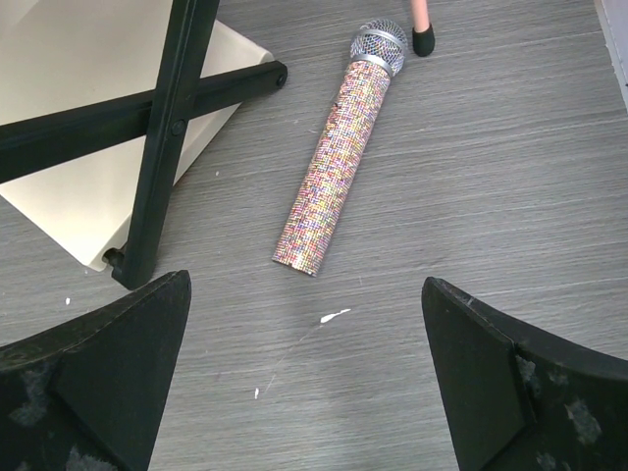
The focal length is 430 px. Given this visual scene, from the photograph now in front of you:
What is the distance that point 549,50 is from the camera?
0.394m

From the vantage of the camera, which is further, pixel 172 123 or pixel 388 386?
pixel 388 386

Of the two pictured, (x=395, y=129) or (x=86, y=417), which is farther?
(x=395, y=129)

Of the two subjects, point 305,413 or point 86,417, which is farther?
point 305,413

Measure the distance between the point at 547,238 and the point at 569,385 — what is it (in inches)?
13.16

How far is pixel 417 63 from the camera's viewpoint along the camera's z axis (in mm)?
400

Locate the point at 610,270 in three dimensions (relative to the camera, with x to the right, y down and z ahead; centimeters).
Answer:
(24.6, 2.9, 35.1)

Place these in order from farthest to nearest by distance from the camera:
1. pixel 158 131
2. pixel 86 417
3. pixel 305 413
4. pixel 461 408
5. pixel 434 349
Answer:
pixel 305 413
pixel 158 131
pixel 434 349
pixel 461 408
pixel 86 417

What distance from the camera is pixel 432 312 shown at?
13.8 centimetres

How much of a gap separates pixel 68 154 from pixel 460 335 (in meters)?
0.214

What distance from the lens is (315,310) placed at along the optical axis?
0.358 meters

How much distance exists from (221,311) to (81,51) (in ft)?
0.908

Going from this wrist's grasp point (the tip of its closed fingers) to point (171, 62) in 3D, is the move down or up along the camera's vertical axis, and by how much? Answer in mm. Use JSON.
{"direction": "up", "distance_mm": 117}

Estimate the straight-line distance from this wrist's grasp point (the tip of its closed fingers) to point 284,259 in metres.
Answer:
0.186

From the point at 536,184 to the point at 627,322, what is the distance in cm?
13.2

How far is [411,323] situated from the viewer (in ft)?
1.152

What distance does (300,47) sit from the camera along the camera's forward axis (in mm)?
411

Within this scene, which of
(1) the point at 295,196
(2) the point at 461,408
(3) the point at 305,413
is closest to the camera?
(2) the point at 461,408

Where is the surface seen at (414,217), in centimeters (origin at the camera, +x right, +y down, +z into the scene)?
(8.7, -1.6, 37.0)

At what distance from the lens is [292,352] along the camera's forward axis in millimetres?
351

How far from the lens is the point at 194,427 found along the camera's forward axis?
34.3 cm

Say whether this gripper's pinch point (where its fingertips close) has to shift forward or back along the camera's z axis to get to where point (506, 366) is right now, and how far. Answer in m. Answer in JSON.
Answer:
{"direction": "back", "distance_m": 0.064}

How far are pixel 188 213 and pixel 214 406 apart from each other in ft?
0.549

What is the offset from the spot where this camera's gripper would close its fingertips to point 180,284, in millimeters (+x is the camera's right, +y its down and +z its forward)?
(-40, -1, -8)

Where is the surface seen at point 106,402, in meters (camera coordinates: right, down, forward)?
(-0.045, 0.036, 0.091)

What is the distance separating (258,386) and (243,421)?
0.098 feet

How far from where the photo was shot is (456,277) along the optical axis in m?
0.357
